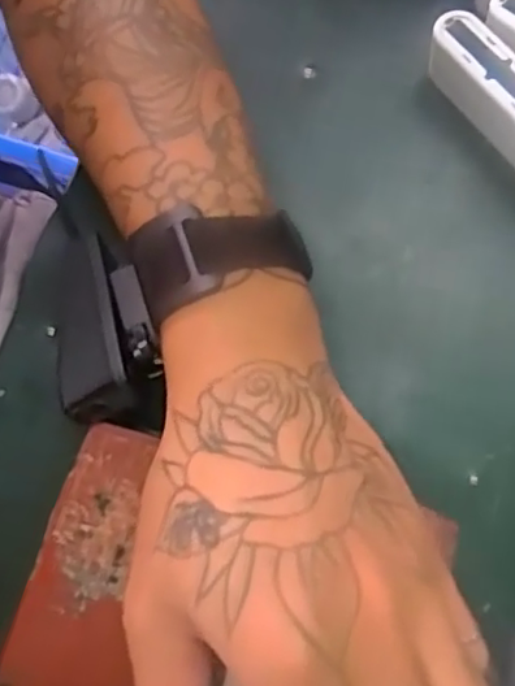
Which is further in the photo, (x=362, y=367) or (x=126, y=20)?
(x=362, y=367)

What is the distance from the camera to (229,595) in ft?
0.743

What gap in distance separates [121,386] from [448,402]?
0.465ft

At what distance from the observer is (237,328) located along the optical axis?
0.833 feet

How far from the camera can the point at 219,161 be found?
273mm

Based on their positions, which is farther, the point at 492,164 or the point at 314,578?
the point at 492,164

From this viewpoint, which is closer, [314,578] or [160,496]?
[314,578]

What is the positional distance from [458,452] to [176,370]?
0.449 ft

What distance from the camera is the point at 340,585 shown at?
22.4 cm

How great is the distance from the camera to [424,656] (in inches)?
9.09

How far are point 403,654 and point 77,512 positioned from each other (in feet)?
0.422

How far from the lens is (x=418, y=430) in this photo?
0.327 meters

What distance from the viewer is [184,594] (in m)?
0.231

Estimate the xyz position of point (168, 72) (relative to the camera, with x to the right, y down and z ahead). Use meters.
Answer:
(-0.036, -0.108, 0.282)

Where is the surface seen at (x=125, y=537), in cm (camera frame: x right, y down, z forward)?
(-4.6, 6.7, 29.1)

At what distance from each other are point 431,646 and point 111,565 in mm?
117

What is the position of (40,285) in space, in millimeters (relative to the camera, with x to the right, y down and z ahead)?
(-96, -28, 343)

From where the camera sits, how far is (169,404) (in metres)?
0.257

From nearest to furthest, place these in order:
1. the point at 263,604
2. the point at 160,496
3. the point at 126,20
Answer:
the point at 263,604 < the point at 160,496 < the point at 126,20

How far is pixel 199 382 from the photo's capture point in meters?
0.253

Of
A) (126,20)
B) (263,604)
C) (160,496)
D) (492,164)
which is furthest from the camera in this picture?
(492,164)

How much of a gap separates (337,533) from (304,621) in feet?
0.083
